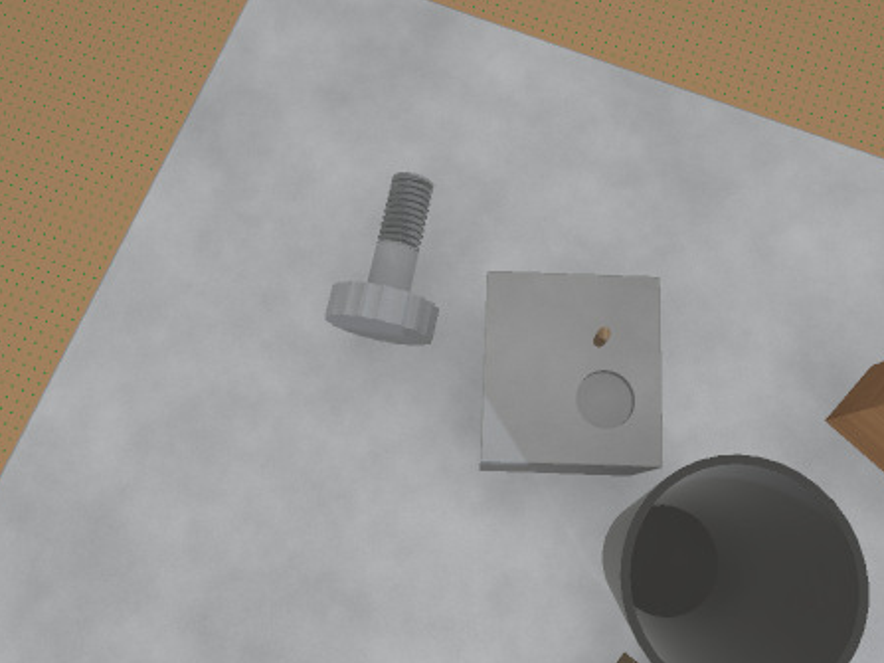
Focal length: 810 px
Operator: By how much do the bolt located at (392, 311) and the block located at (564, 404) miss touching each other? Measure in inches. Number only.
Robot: 0.8
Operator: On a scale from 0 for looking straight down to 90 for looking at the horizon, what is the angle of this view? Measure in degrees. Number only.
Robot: 13
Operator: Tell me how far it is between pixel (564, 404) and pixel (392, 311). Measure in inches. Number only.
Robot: 3.3
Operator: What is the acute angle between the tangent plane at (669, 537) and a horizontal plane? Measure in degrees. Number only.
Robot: 0
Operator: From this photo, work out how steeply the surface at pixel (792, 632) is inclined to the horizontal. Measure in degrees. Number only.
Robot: 84
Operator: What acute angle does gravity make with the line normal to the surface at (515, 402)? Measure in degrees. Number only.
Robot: 0
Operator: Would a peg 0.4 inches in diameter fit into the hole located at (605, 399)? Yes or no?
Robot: Yes
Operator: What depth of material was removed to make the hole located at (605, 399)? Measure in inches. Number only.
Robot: 0.2
